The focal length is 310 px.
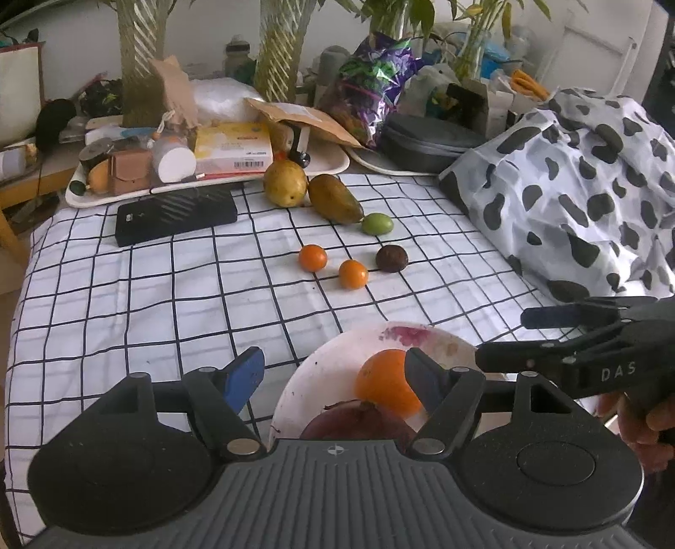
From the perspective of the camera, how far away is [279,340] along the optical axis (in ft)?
0.837

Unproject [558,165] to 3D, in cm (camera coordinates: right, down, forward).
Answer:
(39.6, -20.5, 42.4)

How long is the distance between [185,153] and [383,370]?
335 millimetres

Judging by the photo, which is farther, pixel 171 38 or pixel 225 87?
pixel 171 38

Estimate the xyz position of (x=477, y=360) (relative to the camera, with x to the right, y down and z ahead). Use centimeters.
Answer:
(8.4, 4.7, 16.7)

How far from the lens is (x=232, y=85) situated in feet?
1.449

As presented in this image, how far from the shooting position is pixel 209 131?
400mm

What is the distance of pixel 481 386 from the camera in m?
0.086

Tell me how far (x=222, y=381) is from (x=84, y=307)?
0.778ft

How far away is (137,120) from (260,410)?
0.490 metres

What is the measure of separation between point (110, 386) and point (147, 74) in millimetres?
453

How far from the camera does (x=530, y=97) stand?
59.0cm

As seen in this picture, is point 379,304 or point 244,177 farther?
point 244,177

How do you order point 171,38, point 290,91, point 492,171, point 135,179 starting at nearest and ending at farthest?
point 135,179, point 492,171, point 290,91, point 171,38

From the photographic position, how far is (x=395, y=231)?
15.03 inches

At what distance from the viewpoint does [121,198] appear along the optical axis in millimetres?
309

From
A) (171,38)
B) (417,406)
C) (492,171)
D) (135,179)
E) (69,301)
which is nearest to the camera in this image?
(417,406)

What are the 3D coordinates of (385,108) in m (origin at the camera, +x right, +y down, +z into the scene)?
(0.083, -0.283, 0.455)

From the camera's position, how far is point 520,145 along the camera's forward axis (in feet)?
1.373

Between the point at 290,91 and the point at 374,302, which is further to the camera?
the point at 290,91

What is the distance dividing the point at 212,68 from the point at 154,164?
63.5cm

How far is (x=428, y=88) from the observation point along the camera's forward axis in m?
0.553

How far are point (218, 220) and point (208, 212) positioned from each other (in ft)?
0.061
